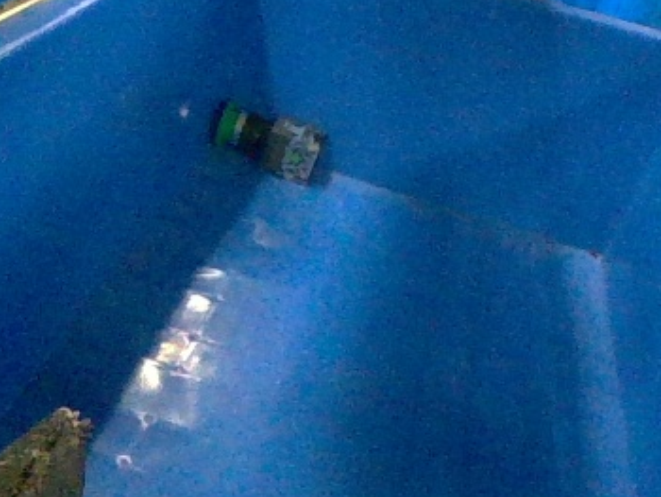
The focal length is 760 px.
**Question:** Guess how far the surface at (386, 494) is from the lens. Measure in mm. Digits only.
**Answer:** 366

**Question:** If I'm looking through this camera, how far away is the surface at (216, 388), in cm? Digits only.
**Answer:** 39.5

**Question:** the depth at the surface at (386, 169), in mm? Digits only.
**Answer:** 588

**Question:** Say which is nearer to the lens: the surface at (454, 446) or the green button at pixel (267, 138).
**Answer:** surface at (454, 446)

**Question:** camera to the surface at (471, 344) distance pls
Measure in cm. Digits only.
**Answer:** 47.1

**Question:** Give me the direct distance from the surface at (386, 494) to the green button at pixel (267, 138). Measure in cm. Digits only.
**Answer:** 29.8

